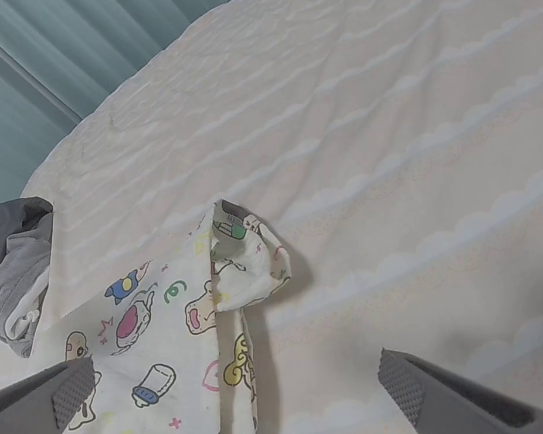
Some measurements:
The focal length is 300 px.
Does the surface at 119,17 appear closer to the camera than the surface at 202,350 in this picture? True or false?

False

What's the depth to the surface at 444,299? Answer in a sentence.

From where the picture was taken, the surface at 444,299 is about 17 centimetres away.

the surface at 78,8 or the surface at 268,199 nearer to camera
Answer in a sentence.

Of the surface at 78,8 and the surface at 268,199, the camera is closer to the surface at 268,199.

How far off is the surface at 355,161 from whoever took this picture? Answer in a sentence.

The camera is separated from the surface at 355,161 by 26 centimetres.

What depth would a depth sensor at the camera report for the surface at 289,421? Answer in a sentence.

The estimated depth of the surface at 289,421 from the camera is 17 centimetres.

